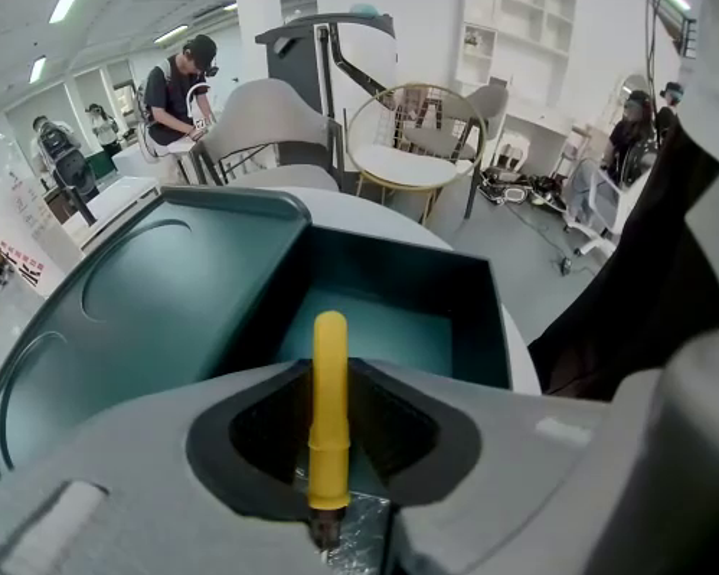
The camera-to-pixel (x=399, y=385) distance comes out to 79 millimeters.
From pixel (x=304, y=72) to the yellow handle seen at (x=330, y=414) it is 1279 millimeters.
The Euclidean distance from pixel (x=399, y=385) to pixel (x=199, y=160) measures 776 millimeters.
